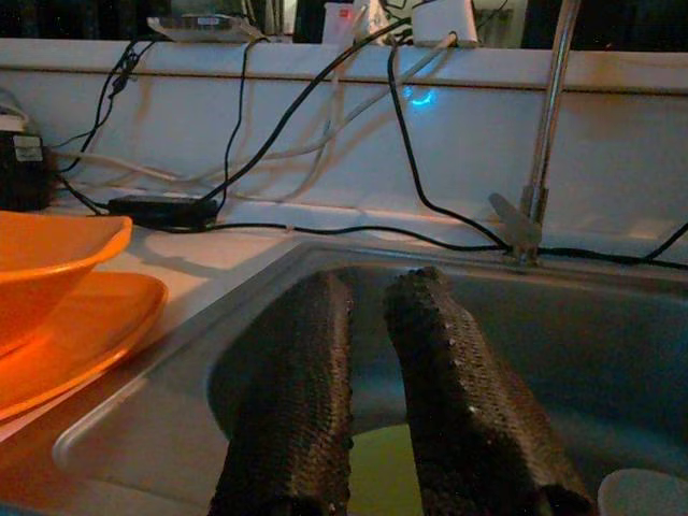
(1) What's the camera's distance to the point at [515, 290]? (Unit: millimetres) Leave out the unit.
Solution: 465
(2) Tell me if the point at [641, 271] is farther away than the point at [9, 286].
Solution: yes
(3) From where this photo was taken, how far away is the point at [678, 307]? (Unit: millimetres) Leave out the unit.
Solution: 423
(4) is the point at [466, 392] nearer to camera compared to the point at [367, 239]
Solution: yes
(5) Give an estimate of the distance between the point at [51, 114] and the point at [678, 307]. (Unit: millimetres) Leave out the unit.
Solution: 851
